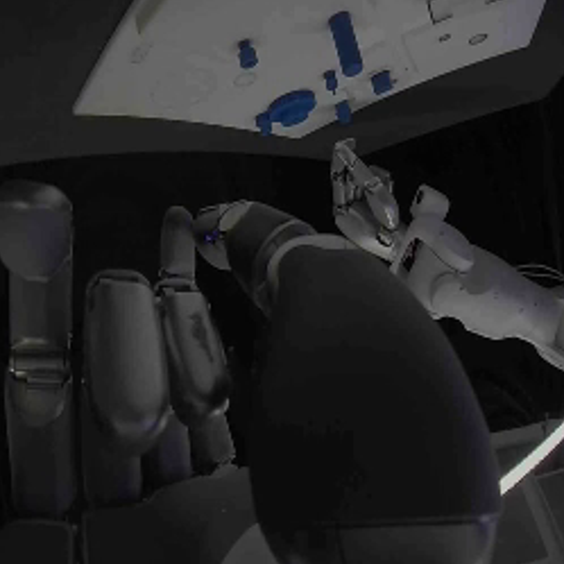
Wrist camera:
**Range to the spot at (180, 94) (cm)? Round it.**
26 cm from the camera.

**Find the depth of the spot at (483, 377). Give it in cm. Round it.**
About 121 cm from the camera.

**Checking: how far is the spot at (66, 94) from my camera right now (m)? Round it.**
The depth is 0.19 m.

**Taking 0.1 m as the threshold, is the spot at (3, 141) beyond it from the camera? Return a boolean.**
true

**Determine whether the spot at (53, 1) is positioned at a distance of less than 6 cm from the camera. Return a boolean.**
false

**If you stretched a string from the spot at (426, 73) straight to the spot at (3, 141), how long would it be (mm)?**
Best guess: 502 mm.

